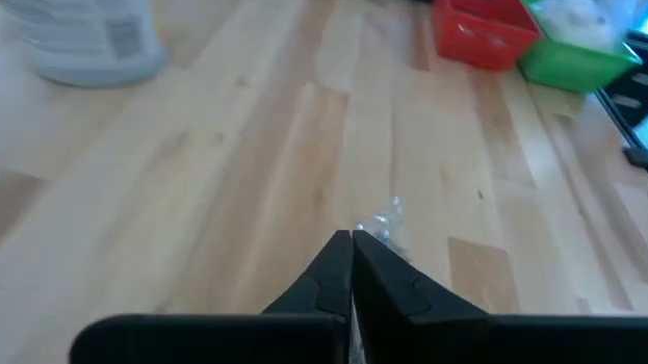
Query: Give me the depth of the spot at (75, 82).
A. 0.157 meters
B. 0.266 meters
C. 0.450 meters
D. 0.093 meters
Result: B
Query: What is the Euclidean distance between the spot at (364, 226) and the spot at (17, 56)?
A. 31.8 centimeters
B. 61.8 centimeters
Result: A
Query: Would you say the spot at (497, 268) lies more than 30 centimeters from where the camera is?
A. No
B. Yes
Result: A
